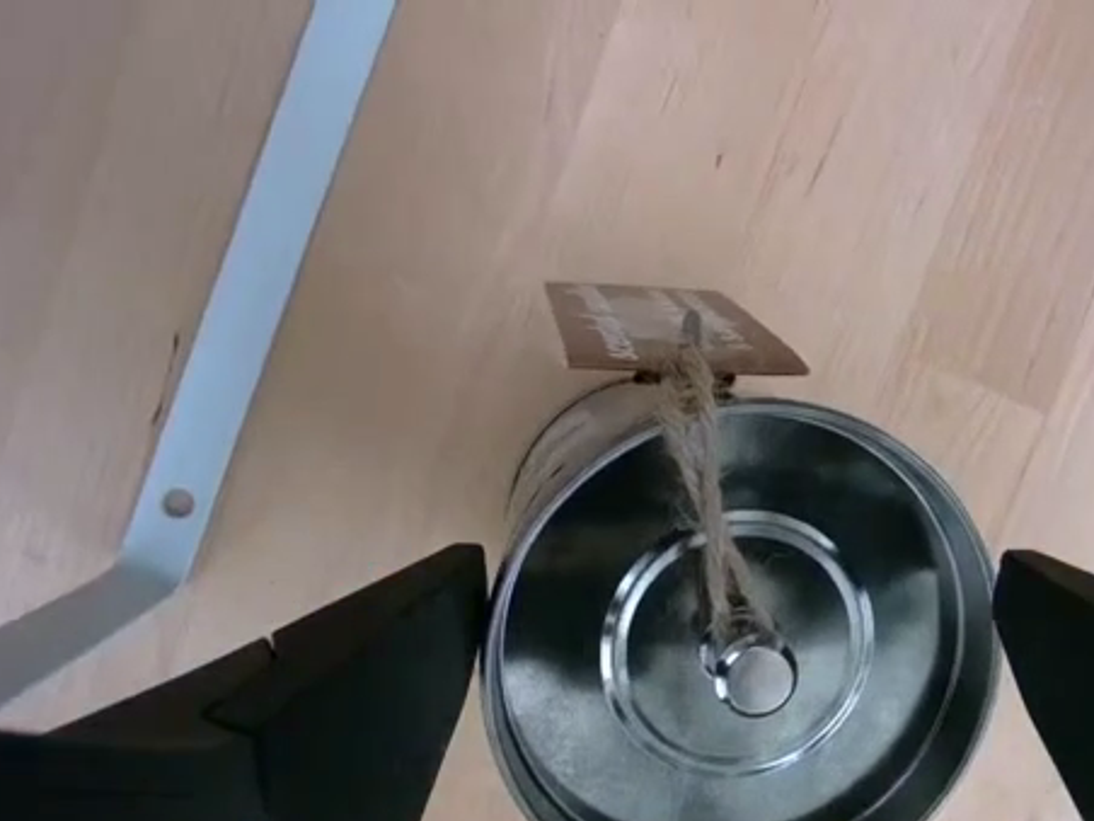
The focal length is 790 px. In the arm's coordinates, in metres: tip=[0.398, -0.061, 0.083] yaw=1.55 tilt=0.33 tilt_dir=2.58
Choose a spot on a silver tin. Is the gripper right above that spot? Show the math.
Silver tin: at (729, 642)
Going straight down, the gripper lands at: (730, 573)
Gap right in the image ≈ -0.001 m
Gap up in the image ≈ -0.010 m
Image right, in the arm's axes = (cos(yaw), sin(yaw)) = (cos(1.55), sin(1.55)) = (0.021, 1.000)
Image up, in the arm's axes = (-sin(yaw), cos(yaw)) = (-1.000, 0.021)
Move = gap right × image right + gap up × image up = -0.001 × (0.021, 1.000) + (-0.010) × (-1.000, 0.021) = (0.010, -0.001) m
Goal = tip + move = (0.398, -0.061) + (0.010, -0.001) = (0.408, -0.062) m
Distance to move = √(0.010² + (-0.001)²) = 0.010 m
Lined up (within 0.02 m)? 0.010 < 0.02, so yes
